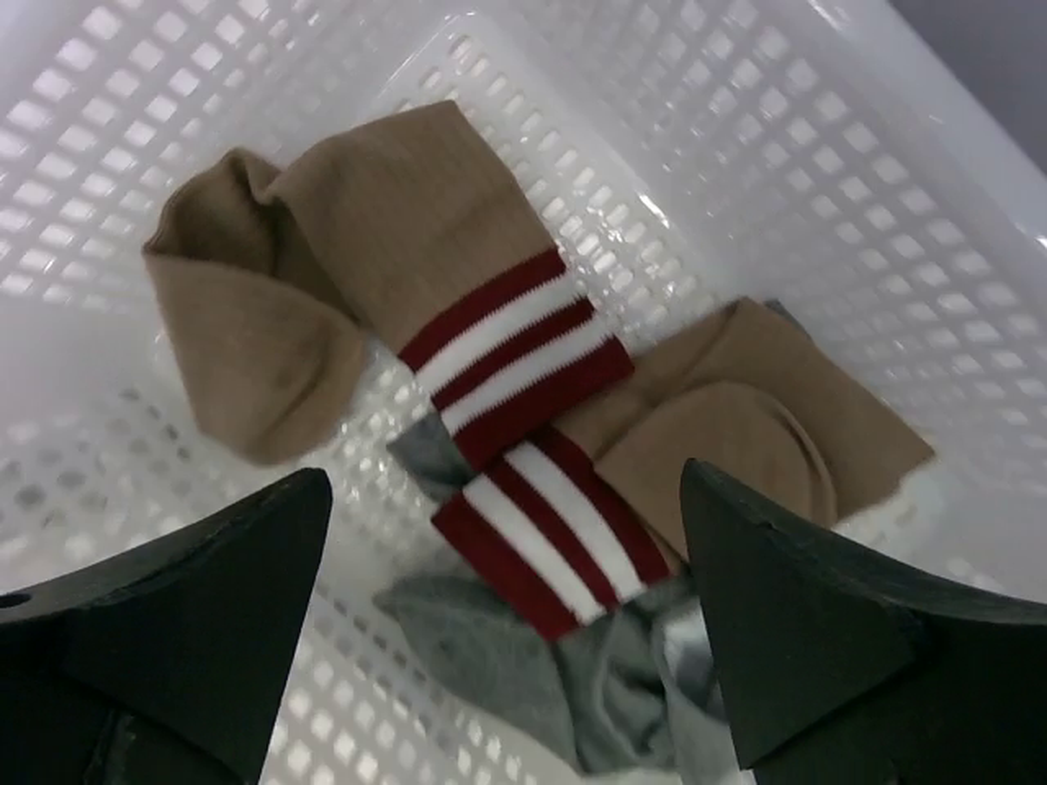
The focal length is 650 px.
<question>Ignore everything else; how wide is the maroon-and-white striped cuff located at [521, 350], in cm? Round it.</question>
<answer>7 centimetres</answer>
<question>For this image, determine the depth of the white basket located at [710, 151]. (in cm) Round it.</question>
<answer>20 centimetres</answer>
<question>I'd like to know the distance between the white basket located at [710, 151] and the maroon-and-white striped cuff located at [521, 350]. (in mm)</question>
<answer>93 millimetres</answer>
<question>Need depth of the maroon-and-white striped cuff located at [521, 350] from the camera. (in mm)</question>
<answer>241 millimetres</answer>
